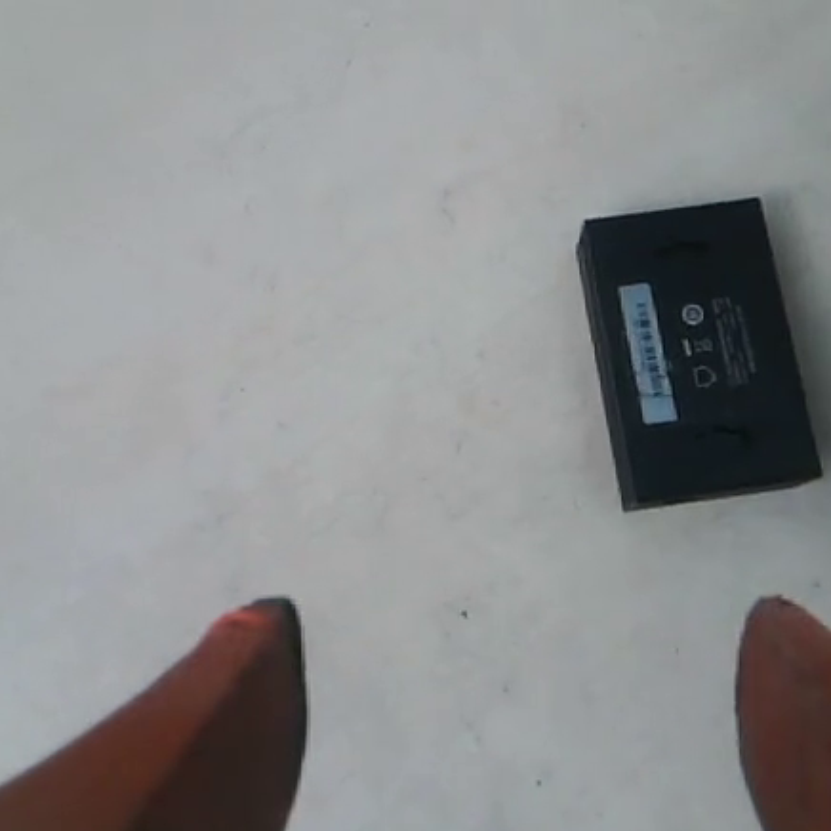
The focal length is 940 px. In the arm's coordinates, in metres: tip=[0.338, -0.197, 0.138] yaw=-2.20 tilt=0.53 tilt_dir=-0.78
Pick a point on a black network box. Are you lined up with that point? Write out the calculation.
Black network box: at (690, 328)
Where the gripper would land: (478, 615)
Gap right in the picture ~ 0.058 m
Gap up in the picture ~ 0.079 m
Picture right, in the arm's axes = (cos(yaw), sin(yaw)) = (cos(-2.20), sin(-2.20)) = (-0.589, -0.808)
Picture up, in the arm's axes = (-sin(yaw), cos(yaw)) = (0.808, -0.589)
Move = gap right * picture right + gap up * picture up = 0.058 * (-0.589, -0.808) + 0.079 * (0.808, -0.589) = (0.030, -0.093) m
New position = tip + move = (0.338, -0.197) + (0.030, -0.093) = (0.368, -0.290) m
Distance to move = sqrt(0.030**2 + (-0.093)**2) = 0.098 m
Lined up (within 0.02 m)? 0.098 >= 0.02, so no
